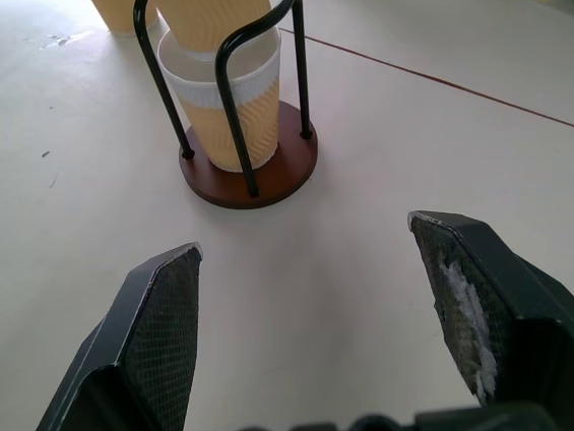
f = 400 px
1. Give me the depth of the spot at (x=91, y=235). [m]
Maybe 0.253 m.
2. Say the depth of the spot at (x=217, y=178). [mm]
Around 273 mm.
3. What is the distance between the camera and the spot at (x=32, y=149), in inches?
Looks like 11.5 in.
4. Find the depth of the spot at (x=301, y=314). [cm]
That's 22.7 cm.
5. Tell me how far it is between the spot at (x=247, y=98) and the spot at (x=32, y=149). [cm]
It comes to 18.8 cm.
